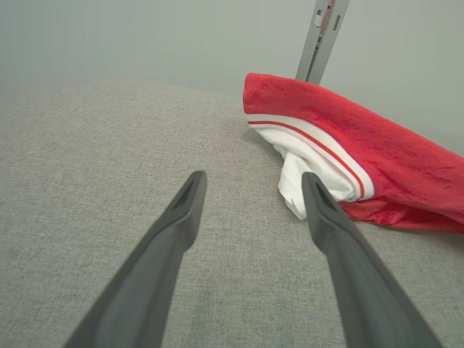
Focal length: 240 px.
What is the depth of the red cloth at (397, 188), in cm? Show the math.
True span ≈ 8.1 cm
Edges: (381, 224), (422, 137)
Span in pixels = √((422 - 381)² + (224 - 137)²) = 96 px
Distance from the camera = focal length × true span / span in pixels = 240 × 8.1 / 96 = 20.2 cm
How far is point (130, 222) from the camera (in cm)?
18.0
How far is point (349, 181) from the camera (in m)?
0.197
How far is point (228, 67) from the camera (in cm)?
67.1
